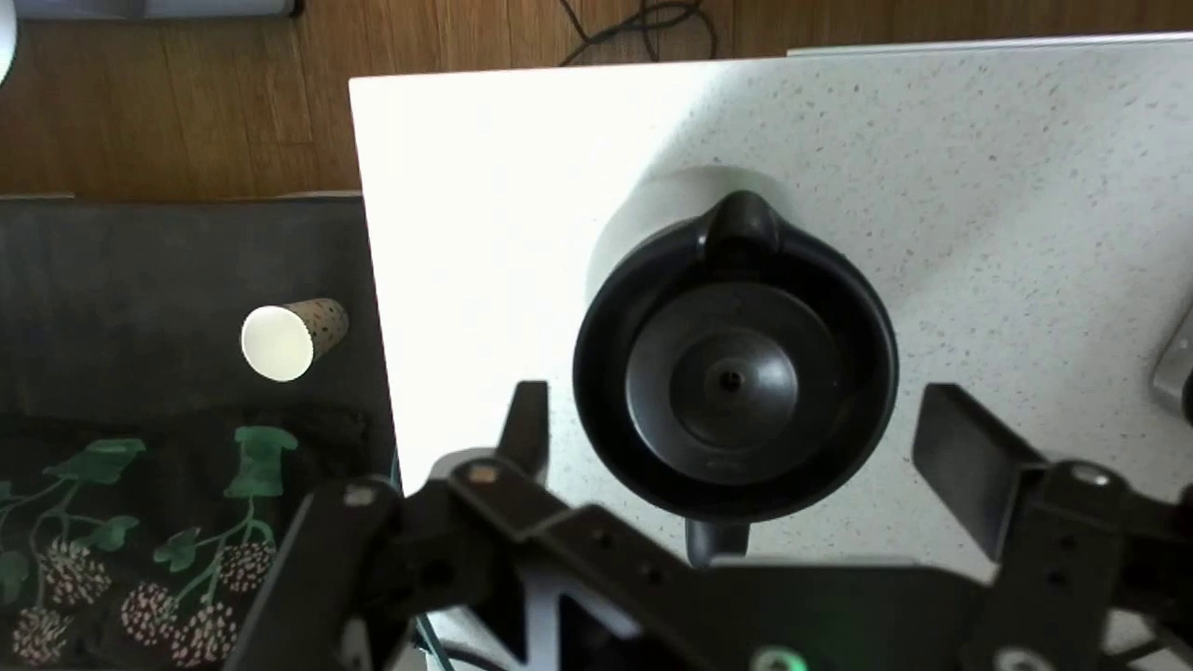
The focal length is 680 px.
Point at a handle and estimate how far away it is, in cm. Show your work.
Pixel: (717, 540)
Edges: (685, 542), (746, 547)
Span in pixels = √((746 − 685)² + (547 − 542)²) = 61 px
Physical span ≈ 2.8 cm
Depth = focal length × physical span / span in pixels = 680 × 2.8 / 61 = 31.2 cm
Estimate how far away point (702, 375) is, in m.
0.278
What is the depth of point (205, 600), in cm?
75.5
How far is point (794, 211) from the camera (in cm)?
41.7
